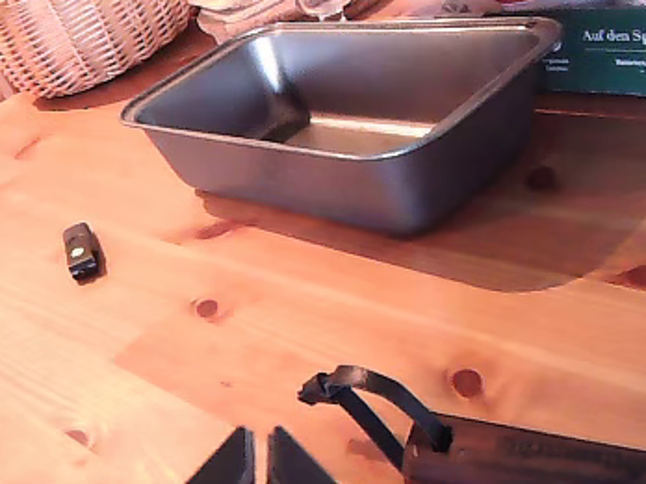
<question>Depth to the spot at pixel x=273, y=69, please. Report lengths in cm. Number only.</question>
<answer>63.1</answer>
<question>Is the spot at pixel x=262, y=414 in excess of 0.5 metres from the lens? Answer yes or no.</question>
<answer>no</answer>
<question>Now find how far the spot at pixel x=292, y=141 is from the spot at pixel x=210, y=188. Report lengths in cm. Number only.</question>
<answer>8.7</answer>
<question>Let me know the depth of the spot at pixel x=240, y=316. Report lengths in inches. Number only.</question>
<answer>17.4</answer>
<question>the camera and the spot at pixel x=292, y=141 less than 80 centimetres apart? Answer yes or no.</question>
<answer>yes</answer>
